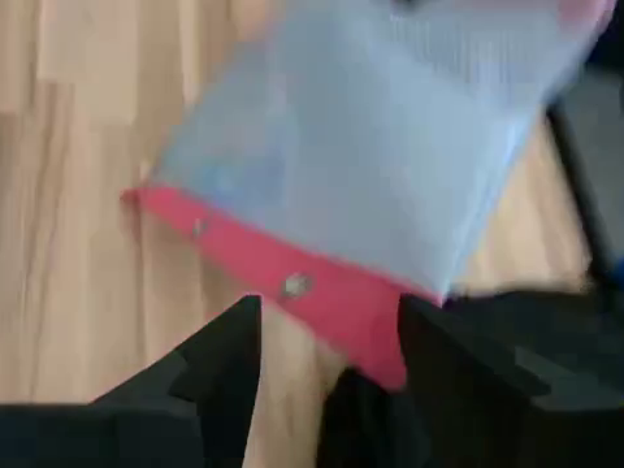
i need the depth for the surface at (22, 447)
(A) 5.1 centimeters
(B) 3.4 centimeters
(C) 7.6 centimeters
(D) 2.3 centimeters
B

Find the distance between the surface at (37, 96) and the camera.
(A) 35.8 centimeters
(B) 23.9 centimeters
A

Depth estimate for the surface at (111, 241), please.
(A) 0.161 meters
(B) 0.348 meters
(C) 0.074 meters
B

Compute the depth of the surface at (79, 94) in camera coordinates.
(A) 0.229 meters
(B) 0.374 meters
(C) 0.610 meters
B

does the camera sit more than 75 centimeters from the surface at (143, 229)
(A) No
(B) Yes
A

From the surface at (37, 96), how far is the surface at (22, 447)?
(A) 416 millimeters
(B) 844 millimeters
A

